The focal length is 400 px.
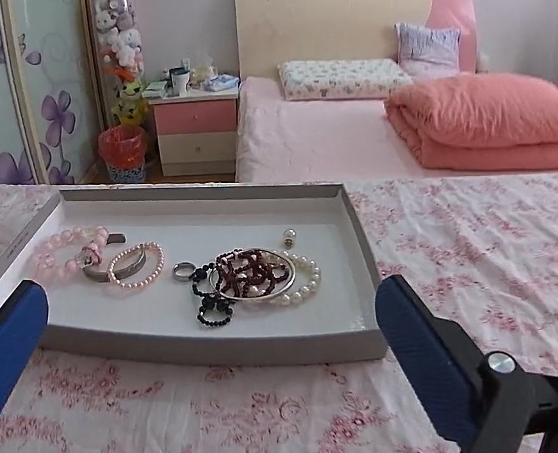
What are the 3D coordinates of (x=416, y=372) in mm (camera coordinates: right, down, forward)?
(35, 37, 91)

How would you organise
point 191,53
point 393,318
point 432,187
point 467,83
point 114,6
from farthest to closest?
point 191,53, point 114,6, point 467,83, point 432,187, point 393,318

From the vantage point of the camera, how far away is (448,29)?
197.9 cm

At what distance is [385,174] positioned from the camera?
1176 millimetres

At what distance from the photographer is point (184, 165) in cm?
206.7

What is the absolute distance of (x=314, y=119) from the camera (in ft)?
5.150

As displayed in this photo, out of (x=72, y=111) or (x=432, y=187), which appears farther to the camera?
(x=72, y=111)

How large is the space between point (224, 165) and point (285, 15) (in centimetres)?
89.4

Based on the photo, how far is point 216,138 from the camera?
1.995m

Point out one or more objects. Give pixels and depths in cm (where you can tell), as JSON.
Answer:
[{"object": "small pink pearl bracelet", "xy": [143, 271]}, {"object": "pink bead bracelet", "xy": [66, 258]}, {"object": "shallow grey tray", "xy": [201, 191], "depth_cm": 41.6}, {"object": "pink floral cloth", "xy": [214, 444], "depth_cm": 21.2}, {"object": "white pearl bracelet", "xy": [309, 288]}, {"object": "silver ring", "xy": [183, 272]}]

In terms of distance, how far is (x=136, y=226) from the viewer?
40.2 cm

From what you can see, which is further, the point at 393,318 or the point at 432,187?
the point at 432,187

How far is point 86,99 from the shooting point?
1.947 metres

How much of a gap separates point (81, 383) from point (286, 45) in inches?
82.75

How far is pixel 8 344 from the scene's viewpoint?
7.7 centimetres

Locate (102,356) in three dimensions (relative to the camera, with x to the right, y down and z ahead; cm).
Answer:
(-12.2, 9.8, 25.6)

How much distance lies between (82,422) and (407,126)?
56.13 inches

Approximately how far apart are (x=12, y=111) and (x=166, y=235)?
4.484 ft
